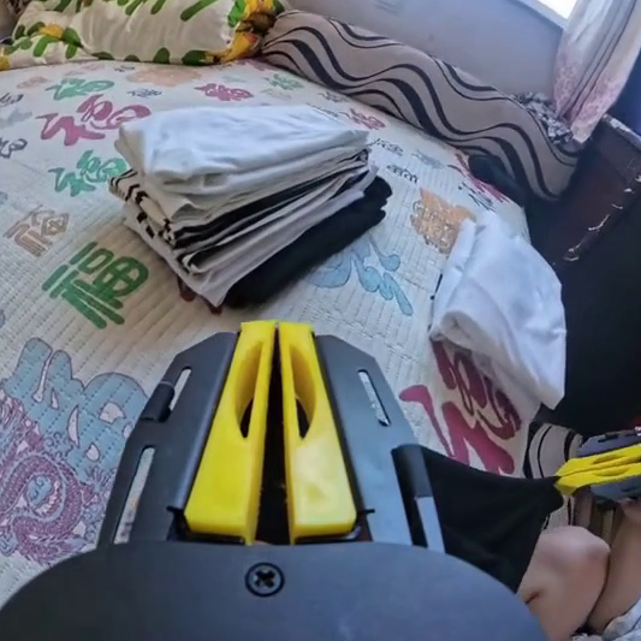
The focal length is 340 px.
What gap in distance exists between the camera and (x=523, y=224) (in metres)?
0.79

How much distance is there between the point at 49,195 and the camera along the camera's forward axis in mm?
341

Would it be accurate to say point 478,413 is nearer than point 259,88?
Yes

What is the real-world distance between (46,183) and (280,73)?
0.81m

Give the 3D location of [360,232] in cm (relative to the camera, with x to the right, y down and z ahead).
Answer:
(5.8, -12.5, 47.3)

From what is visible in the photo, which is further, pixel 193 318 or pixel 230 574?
pixel 193 318

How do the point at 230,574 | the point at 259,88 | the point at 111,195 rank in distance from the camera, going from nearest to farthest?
the point at 230,574
the point at 111,195
the point at 259,88

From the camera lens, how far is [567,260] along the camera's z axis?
0.72 metres

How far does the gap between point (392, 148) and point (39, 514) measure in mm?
880

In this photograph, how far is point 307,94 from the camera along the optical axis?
814 millimetres

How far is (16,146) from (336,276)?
1.944ft

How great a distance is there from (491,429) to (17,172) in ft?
2.48

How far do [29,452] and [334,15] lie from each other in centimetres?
147.7

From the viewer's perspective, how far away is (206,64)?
77.5 centimetres

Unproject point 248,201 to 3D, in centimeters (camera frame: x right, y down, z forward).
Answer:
(-6.9, -11.7, 31.4)

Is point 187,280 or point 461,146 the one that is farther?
point 461,146

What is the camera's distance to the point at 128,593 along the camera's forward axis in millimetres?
38

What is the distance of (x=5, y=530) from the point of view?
0.515 feet

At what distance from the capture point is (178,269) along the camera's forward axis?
1.000ft

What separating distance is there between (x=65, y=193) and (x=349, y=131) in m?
0.39

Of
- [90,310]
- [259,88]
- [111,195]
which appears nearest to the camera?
[90,310]

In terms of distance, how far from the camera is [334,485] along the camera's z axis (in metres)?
0.07

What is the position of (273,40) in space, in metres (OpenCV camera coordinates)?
(-0.122, -0.910, 0.863)
